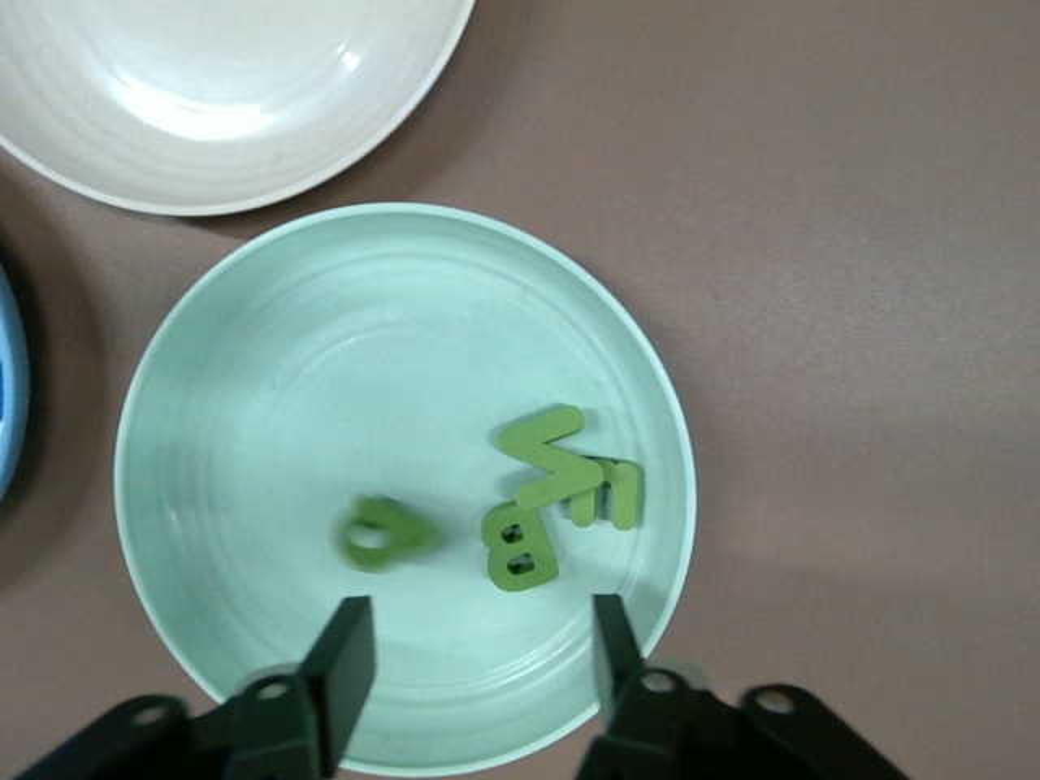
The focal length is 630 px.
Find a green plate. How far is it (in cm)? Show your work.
Pixel: (327, 325)
Endpoints: (146, 350), (668, 621)
Span in pixels = √((668 − 146)² + (621 − 350)²) = 588 px
Actual span ≈ 19.8 cm
Depth = focal length × actual span / span in pixels = 630 × 19.8 / 588 = 21.2 cm
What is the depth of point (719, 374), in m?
0.23
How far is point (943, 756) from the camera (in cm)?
23.9
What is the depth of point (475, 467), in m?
0.23
